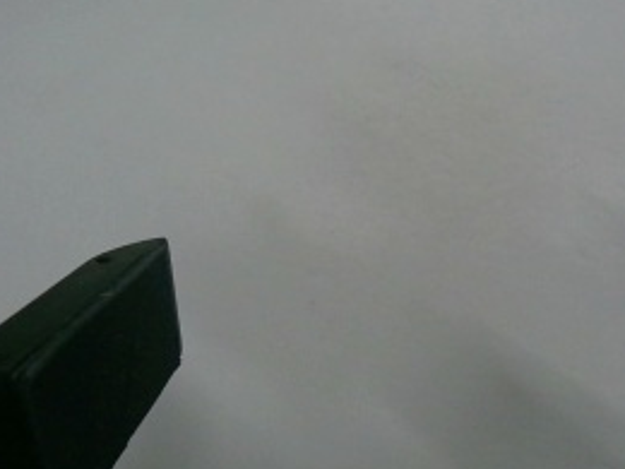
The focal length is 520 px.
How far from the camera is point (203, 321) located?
152 mm

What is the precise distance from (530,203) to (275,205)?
78mm

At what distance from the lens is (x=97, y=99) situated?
19.2 cm

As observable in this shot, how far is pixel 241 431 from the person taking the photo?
0.452 ft

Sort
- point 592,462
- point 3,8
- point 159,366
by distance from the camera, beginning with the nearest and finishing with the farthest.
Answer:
point 159,366 → point 592,462 → point 3,8

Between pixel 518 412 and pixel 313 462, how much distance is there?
2.10 inches

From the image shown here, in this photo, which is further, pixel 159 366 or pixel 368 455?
pixel 368 455

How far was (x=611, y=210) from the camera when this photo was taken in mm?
146

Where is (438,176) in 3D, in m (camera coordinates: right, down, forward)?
(0.039, -0.018, 0.159)

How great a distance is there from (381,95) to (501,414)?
4.23 inches

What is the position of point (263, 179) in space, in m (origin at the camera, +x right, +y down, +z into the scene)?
(-0.015, -0.017, 0.169)

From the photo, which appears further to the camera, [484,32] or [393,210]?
[484,32]

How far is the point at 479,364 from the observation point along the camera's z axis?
0.441ft

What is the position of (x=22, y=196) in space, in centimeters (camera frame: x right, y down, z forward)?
(-9.2, -1.2, 18.0)

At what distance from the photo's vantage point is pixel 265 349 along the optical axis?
0.478ft

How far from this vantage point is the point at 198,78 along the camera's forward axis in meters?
0.189

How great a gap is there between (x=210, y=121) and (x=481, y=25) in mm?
102

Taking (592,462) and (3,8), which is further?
(3,8)

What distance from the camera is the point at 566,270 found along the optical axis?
0.461 ft

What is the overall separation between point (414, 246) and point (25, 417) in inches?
4.37

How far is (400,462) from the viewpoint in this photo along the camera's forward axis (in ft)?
0.420

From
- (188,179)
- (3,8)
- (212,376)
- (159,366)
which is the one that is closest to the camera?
(159,366)
